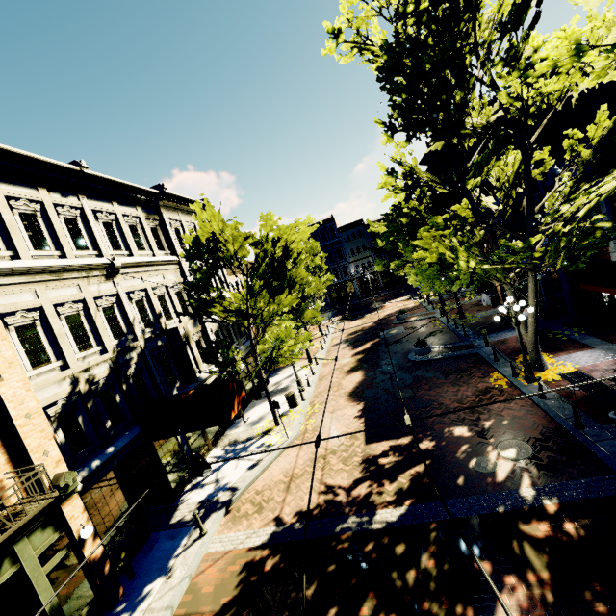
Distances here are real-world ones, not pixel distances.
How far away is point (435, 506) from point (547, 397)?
6.33 metres

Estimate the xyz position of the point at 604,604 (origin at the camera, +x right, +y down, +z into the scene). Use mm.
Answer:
(5389, 5389, 5590)

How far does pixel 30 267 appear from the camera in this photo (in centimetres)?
984

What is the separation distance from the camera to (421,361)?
18453 millimetres

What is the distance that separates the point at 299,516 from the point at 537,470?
7237mm

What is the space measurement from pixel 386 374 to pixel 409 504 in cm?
972

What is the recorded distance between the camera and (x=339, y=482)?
35.8 feet

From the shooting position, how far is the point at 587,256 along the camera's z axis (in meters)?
10.5

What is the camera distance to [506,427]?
1080 centimetres

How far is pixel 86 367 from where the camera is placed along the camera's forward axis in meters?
10.9

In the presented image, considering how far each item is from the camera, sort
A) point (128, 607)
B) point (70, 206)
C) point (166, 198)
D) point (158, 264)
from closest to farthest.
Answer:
point (128, 607) → point (70, 206) → point (158, 264) → point (166, 198)

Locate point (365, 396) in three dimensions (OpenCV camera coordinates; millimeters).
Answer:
(3106, 4776, 16703)

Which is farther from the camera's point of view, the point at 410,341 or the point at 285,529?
the point at 410,341

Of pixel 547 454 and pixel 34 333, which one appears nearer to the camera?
pixel 547 454

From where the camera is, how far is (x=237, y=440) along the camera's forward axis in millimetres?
16328

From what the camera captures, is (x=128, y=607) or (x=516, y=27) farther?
(x=128, y=607)

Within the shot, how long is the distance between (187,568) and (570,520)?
10.4 m

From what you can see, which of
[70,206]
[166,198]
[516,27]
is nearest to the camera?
[516,27]

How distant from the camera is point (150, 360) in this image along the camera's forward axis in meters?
13.8

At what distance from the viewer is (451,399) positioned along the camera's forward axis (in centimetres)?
1360

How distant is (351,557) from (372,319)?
2710cm

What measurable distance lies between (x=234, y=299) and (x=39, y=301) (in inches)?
352

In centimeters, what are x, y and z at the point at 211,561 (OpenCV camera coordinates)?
(-296, 776, 942)
